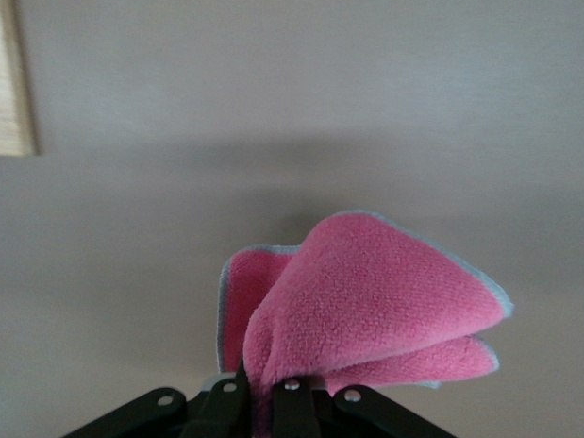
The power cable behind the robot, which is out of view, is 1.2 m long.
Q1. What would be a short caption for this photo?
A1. Pink cloth in a black gripper

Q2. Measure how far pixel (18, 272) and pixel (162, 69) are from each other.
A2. roughly 34.5 centimeters

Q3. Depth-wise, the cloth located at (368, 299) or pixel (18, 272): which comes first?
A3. the cloth located at (368, 299)

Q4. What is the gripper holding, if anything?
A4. The gripper is holding a folded pink cloth.

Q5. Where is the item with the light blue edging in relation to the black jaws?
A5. It is in between the black jaws, sticking out past their tips.

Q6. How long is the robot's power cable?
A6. The power cable is 1.2 m long.

